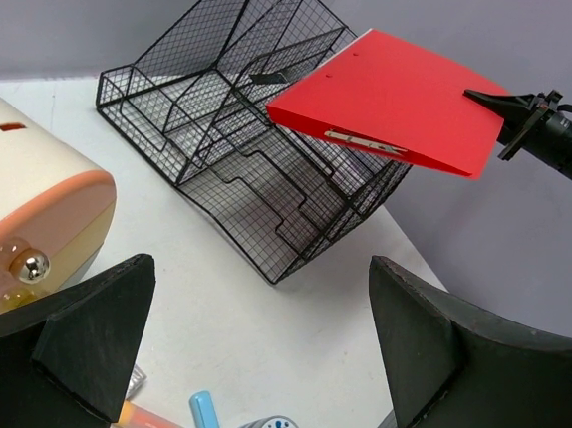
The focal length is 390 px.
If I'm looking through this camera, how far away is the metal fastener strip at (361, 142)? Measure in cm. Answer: ~40.6cm.
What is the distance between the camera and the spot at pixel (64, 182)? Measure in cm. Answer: ~24.9cm.
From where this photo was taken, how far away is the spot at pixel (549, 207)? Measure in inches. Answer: ~28.0in.
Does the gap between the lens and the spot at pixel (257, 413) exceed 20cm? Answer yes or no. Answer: Yes.
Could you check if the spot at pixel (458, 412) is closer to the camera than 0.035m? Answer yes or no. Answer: No.
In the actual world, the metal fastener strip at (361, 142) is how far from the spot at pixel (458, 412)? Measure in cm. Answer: ~35.1cm.
